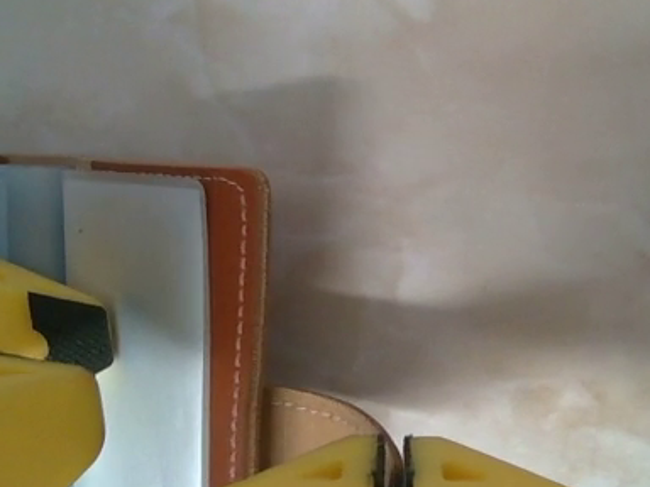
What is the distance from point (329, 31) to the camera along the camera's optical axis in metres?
0.138

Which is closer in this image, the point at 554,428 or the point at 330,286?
the point at 554,428

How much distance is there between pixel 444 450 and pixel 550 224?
0.054m

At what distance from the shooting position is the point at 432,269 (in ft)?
0.434

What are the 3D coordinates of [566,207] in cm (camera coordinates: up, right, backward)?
(0.7, 4.4, -11.8)

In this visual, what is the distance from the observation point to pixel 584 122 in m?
0.115

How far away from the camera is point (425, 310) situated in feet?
0.440

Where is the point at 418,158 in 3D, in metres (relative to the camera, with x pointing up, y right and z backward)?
(0.017, 0.019, -0.131)

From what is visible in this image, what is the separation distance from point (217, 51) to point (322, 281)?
0.057 meters

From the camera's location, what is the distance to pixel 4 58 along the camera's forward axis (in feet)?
0.609

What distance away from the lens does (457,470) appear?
8.0 centimetres

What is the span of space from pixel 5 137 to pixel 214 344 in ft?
0.322

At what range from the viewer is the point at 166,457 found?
0.472 ft

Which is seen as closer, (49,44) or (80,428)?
(80,428)

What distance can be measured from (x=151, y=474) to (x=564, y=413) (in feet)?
0.286

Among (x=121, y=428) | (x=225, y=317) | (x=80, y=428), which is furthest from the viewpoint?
(x=121, y=428)

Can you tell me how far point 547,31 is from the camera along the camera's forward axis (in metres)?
0.116

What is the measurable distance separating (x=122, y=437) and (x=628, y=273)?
0.112 metres

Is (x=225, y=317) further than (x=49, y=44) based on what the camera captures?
No

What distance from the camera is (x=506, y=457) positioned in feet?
0.423

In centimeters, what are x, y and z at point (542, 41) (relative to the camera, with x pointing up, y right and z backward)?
(3.7, 4.0, -11.7)

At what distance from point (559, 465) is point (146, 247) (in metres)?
0.093

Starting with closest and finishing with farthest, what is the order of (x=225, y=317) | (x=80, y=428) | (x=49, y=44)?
(x=80, y=428)
(x=225, y=317)
(x=49, y=44)
